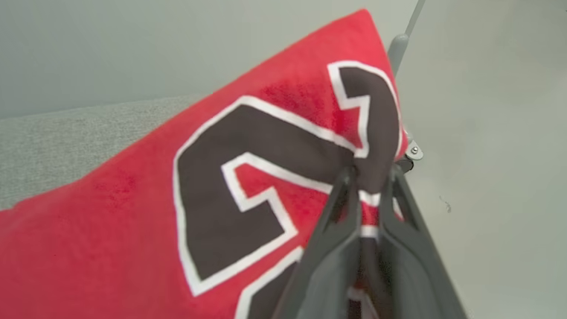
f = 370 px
Depth to the spot at (100, 39), please. Give it in cm. Just the number. 54.5
Compare the depth of the spot at (250, 19) and the spot at (56, 24); which is closer to the camera? spot at (56, 24)
Judging from the image, how far is the spot at (12, 83) from the spot at (196, 21), in cm? Just the number. 25.5
Could you estimate how far the spot at (12, 83) is from the camera, in cm? Just the number. 55.5
How far does the spot at (100, 39) sit from the spot at (25, 20), in cm? Just the number. 8.1
